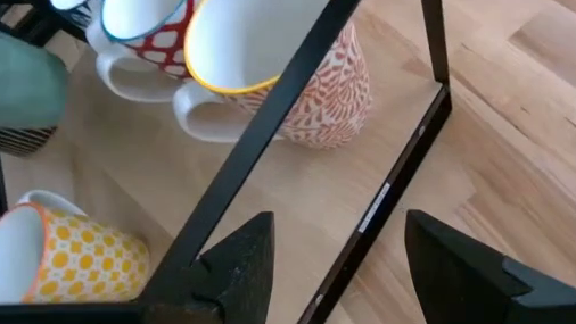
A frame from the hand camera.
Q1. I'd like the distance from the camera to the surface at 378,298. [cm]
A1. 25.9

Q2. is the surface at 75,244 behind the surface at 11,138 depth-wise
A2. nope

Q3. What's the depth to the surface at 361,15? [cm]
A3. 34.6

